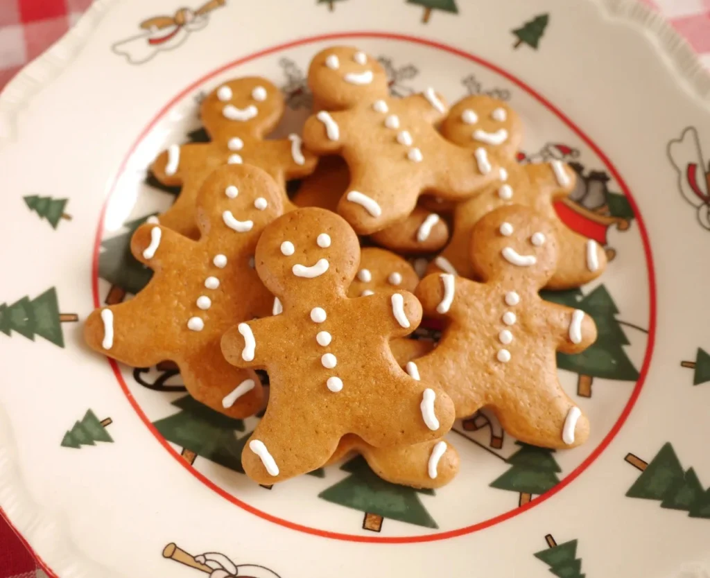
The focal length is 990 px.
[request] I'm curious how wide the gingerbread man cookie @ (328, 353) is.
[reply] 7.2 cm
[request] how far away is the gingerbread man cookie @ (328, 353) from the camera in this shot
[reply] 28.7 cm
